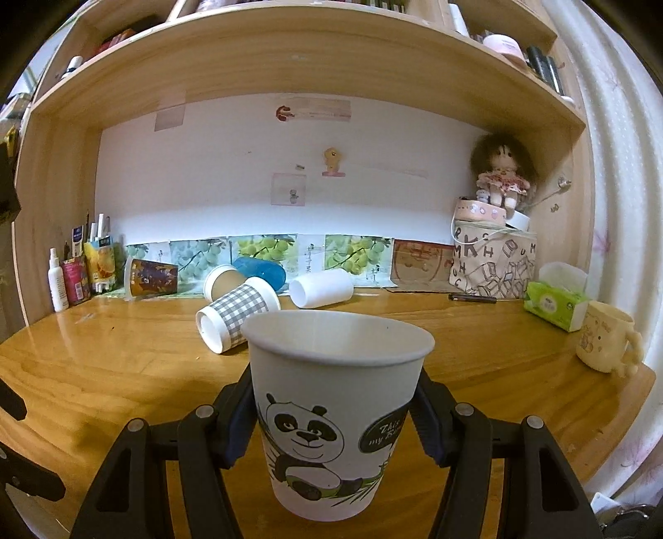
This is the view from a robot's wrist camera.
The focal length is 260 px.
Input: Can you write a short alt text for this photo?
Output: A robot gripper holds a panda-print paper cup over a wooden desk with other cups lying on their sides behind it.
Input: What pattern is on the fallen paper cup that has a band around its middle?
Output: It has a grey and white checked pattern.
Input: Pixel column 495, row 253 is how far from the camera? Tell me briefly.
Output: 45.8 centimeters from the camera.
Input: ok so the white back wall at pixel column 249, row 166 and pixel column 476, row 325, which one is further away from the camera in this shot
Use a full sentence.
Output: The white back wall at pixel column 249, row 166 sits farther back.
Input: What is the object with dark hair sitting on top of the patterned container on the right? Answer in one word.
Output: Doll
Input: Which is farther out, pixel column 269, row 129 or pixel column 423, row 266? Tell me briefly.
Output: Pixel column 423, row 266 is more distant.
